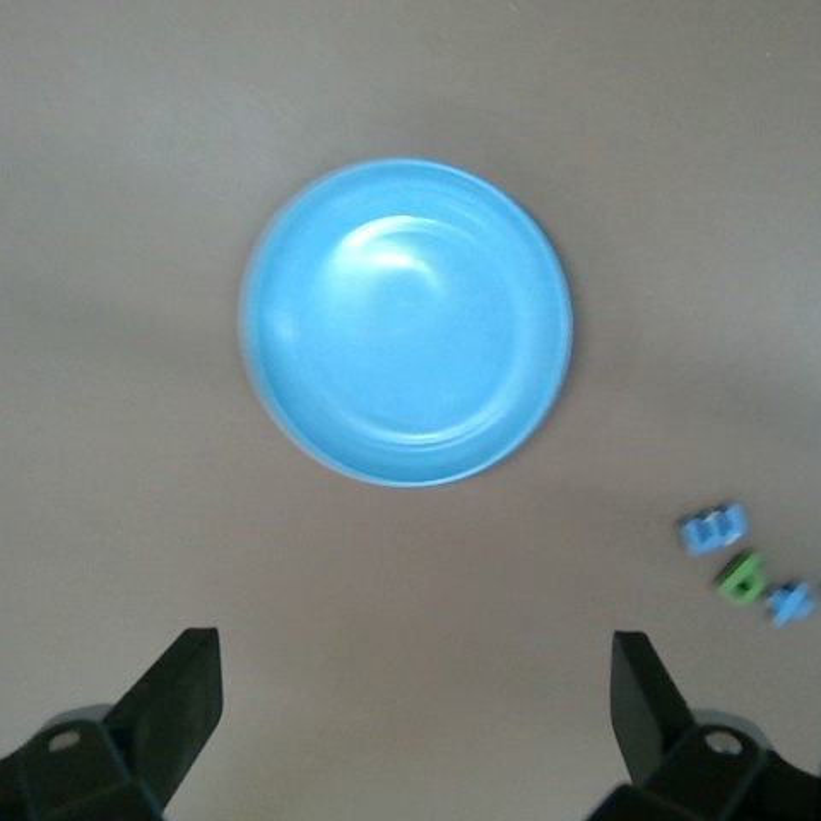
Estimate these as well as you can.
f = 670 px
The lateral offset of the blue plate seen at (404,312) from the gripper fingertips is 0.02m to the left.
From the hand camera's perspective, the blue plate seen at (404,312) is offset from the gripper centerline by 0.11m up.
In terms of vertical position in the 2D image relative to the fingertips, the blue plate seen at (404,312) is further up.
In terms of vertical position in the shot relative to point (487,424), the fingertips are further down.
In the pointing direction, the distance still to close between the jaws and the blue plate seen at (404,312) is 0.26m.
